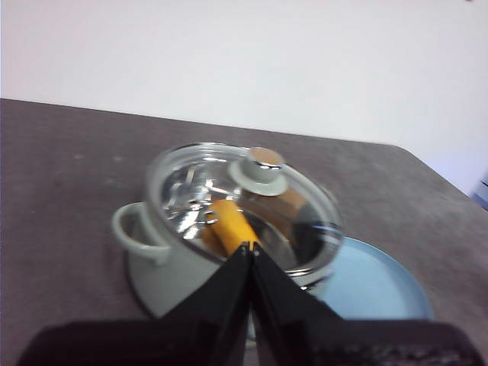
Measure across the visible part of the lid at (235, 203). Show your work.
Real size: about 23.9 cm
Endpoints: (146, 187), (340, 223)
Size in the image = sqrt((340 - 146)^2 + (223 - 187)^2) = 197 px
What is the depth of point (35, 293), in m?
0.375
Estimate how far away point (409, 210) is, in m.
0.823
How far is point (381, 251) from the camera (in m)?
0.607
